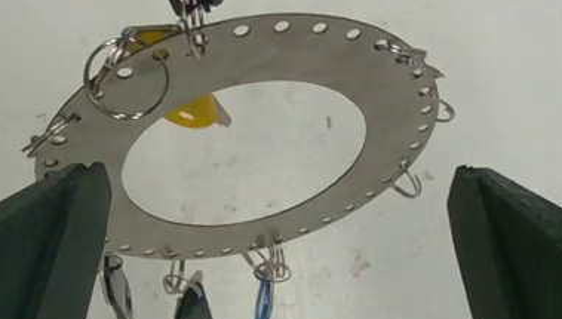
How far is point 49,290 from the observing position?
120 millimetres

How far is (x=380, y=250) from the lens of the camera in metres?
0.492

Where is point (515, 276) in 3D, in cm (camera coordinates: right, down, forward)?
(4.1, 2.0, 11.3)

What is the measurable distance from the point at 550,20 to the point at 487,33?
7.0 cm

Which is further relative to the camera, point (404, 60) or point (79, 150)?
point (79, 150)

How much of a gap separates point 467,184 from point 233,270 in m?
0.356

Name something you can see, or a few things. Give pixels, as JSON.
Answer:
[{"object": "keyring", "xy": [401, 126]}]

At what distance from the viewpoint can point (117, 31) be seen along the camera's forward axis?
22.80 inches

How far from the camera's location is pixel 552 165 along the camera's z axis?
0.534 m

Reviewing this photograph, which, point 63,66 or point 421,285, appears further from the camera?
point 63,66

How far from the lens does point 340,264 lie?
48.6cm

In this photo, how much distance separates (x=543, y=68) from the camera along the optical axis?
1.908ft

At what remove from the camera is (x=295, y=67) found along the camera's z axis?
0.172 m

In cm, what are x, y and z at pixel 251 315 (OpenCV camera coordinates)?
(-2.1, 10.9, 46.6)

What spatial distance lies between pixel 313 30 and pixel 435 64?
441mm

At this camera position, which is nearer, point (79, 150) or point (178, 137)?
point (79, 150)

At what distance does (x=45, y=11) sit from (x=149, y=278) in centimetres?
27.8

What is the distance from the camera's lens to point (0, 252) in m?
0.100
